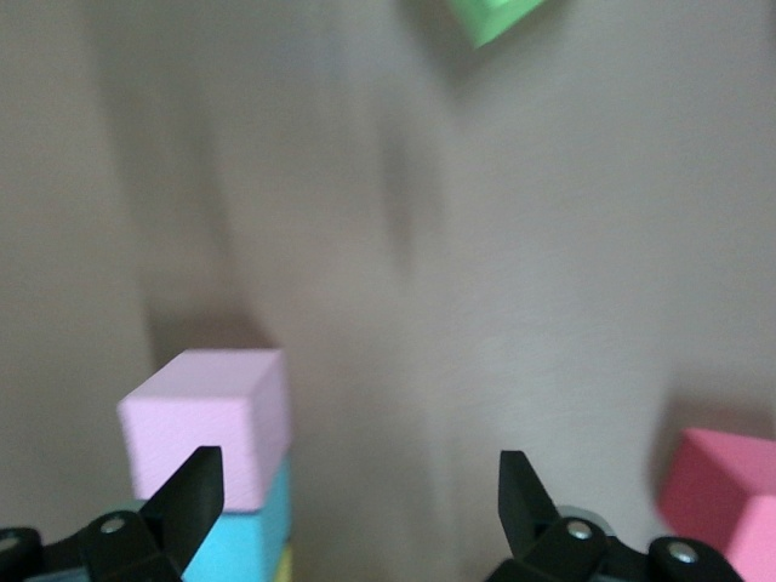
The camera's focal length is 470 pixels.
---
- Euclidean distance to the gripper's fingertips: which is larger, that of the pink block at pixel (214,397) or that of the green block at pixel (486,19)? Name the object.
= green block
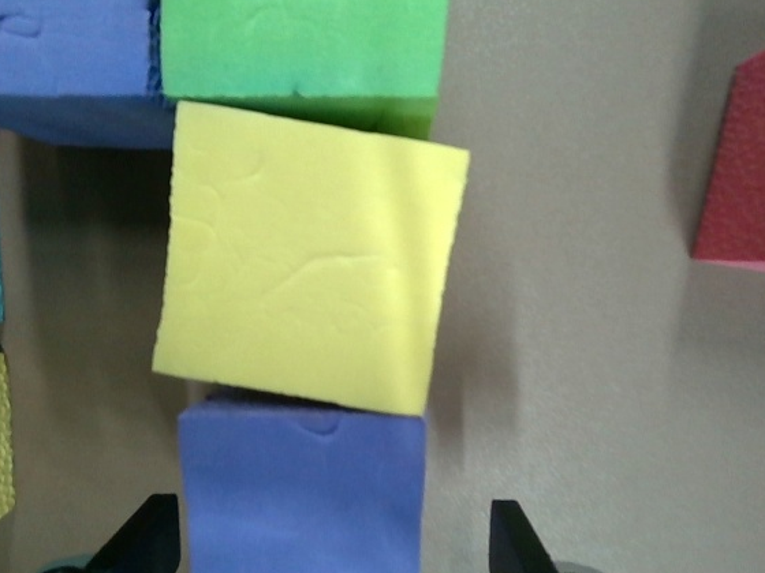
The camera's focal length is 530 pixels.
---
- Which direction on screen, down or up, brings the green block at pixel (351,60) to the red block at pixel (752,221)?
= down
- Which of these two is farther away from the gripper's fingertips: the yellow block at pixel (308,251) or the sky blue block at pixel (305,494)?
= yellow block
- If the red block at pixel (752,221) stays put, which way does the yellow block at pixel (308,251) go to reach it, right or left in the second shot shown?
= right
